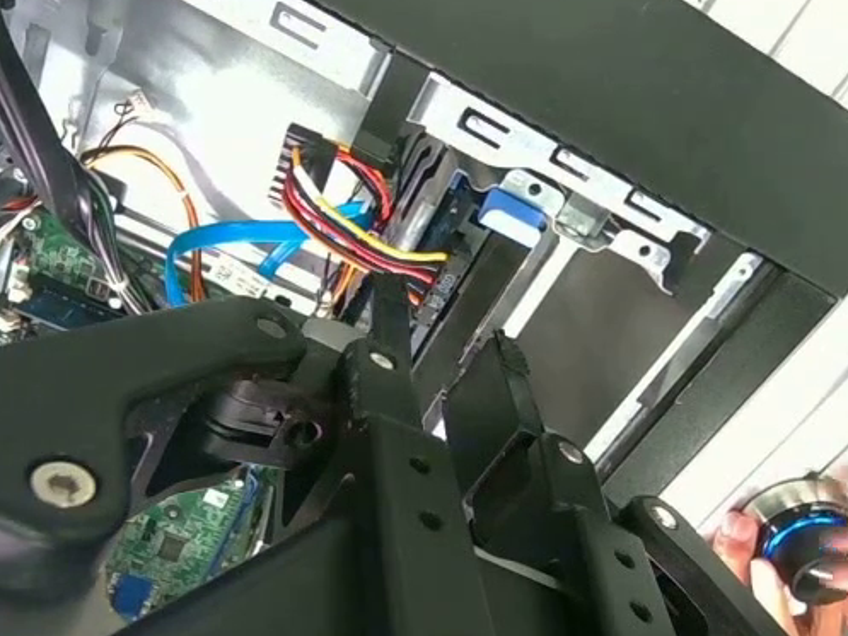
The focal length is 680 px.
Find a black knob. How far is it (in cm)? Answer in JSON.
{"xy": [802, 512], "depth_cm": 41.2}
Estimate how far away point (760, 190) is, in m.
0.16
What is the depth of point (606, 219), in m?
0.19
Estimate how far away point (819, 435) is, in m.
0.41
